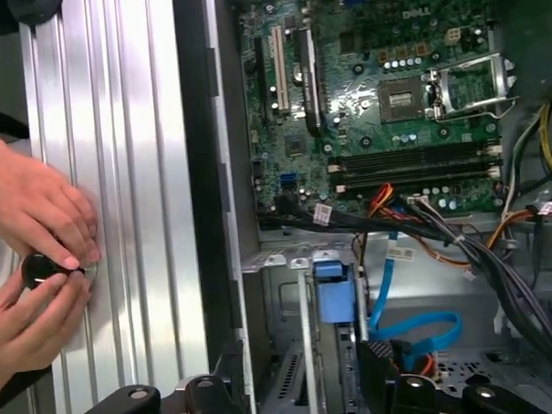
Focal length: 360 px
[request] camera to the small black round knob at pixel (44, 267) distance pls
[reply] 15.5 inches
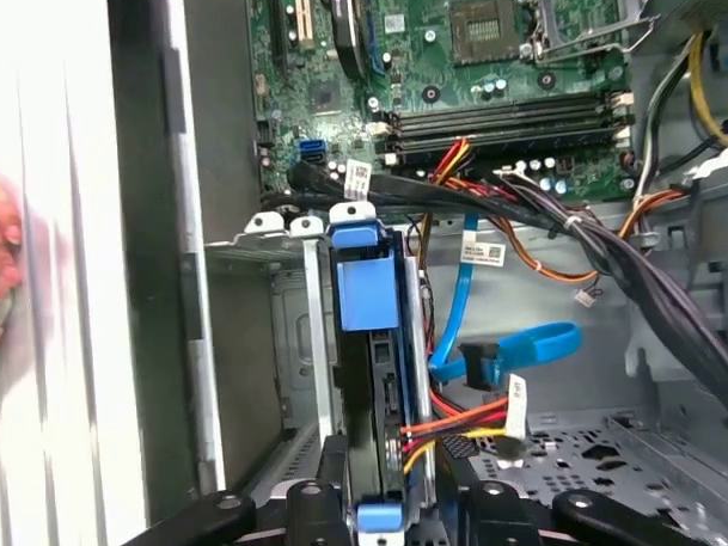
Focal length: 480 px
[request] camera to the disk at pixel (368, 378) distance pls
[reply] 7.1 inches
